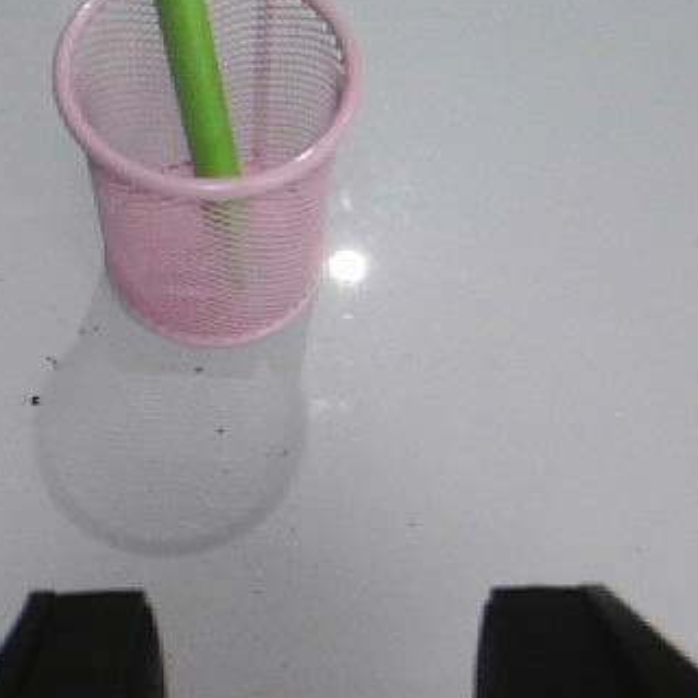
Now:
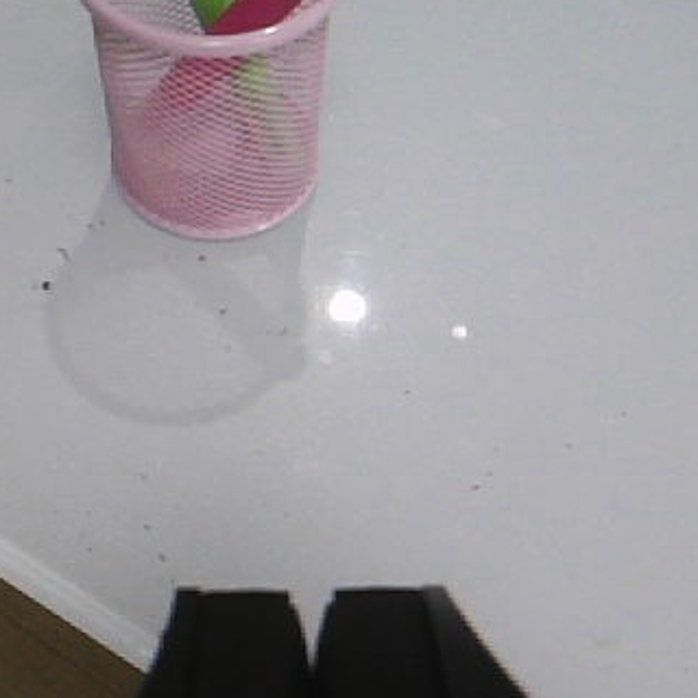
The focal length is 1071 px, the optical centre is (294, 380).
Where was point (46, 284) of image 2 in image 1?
[35, 399]
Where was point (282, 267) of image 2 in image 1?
[283, 378]
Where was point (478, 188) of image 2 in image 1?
[490, 289]
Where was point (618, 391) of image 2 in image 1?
[632, 522]
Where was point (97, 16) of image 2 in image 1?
[92, 156]
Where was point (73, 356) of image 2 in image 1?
[62, 481]
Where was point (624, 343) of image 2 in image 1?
[640, 468]
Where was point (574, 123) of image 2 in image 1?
[592, 214]
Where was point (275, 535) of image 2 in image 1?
[273, 686]
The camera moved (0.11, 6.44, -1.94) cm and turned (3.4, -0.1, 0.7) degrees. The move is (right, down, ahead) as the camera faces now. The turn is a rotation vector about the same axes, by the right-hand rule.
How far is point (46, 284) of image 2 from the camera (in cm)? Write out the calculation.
In image 1: (35, 399)
Lens distortion: small
Corrected for the turn = (35, 399) rotated by (-3.4, 0.1, -0.7) degrees = (37, 466)
Shift in y = 466 − 284 = 182 px
Pixels from centre = 466 − 380 = 86 px
Depth = (focal length × move down − pixels from centre × move ahead) ÷ shift = (1071 × 6.44 − 86 × (-1.94)) ÷ 182 = (6897.24 − (-166.84)) ÷ 182 = 7064.08 ÷ 182 = 38.8 cm
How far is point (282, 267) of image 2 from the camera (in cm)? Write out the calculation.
In image 1: (283, 378)
Lens distortion: small
Corrected for the turn = (283, 378) rotated by (-3.4, 0.1, -0.7) degrees = (285, 442)
Shift in y = 442 − 267 = 175 px
Pixels from centre = 442 − 380 = 62 px
Depth = (focal length × move down − pixels from centre × move ahead) ÷ shift = (1071 × 6.44 − 62 × (-1.94)) ÷ 175 = (6897.24 − (-120.28)) ÷ 175 = 7017.52 ÷ 175 = 40.1 cm
